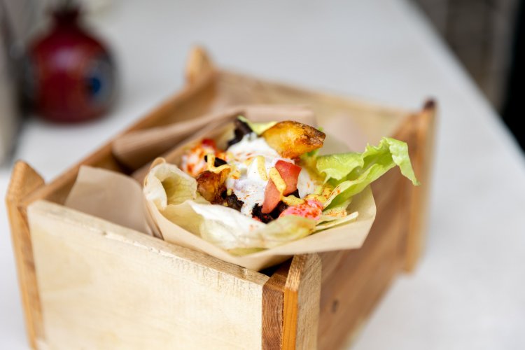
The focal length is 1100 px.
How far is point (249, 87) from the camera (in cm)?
98.5
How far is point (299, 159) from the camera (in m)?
0.76
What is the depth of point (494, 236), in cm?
98.9
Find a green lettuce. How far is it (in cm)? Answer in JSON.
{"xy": [362, 169], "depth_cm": 73.9}
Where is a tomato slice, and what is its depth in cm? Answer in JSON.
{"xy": [288, 180], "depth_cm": 72.3}
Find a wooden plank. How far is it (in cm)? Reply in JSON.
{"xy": [25, 248], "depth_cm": 78.6}
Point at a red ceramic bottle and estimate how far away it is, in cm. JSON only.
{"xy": [70, 72], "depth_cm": 109.5}
